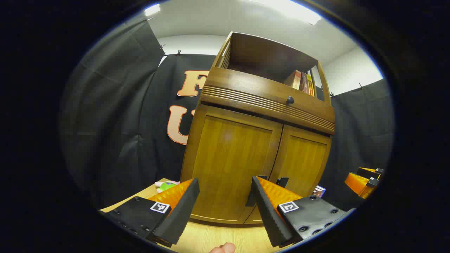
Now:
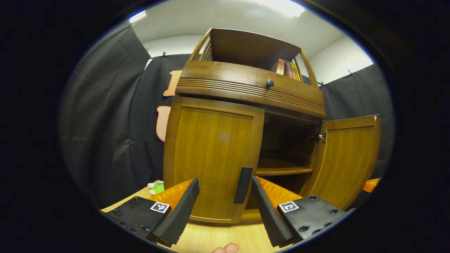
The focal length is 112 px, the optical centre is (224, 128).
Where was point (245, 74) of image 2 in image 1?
[268, 88]
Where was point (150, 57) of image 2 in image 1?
[165, 54]
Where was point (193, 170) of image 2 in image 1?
[211, 175]
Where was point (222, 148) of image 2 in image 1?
[241, 158]
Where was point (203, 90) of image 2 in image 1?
[228, 102]
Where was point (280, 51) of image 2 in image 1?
[297, 62]
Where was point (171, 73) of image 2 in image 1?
[186, 73]
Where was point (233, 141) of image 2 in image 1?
[251, 152]
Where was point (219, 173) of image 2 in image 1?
[235, 179]
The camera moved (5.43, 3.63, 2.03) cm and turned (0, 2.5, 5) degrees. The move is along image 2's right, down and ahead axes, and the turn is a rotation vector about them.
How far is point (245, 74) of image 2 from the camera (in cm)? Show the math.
In image 1: (268, 88)
Lens distortion: too large to triangulate
Depth by eye ≈ 33.1 cm
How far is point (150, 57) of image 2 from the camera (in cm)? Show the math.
In image 1: (165, 54)
Lens distortion: too large to triangulate
Depth by eye ≈ 84.4 cm
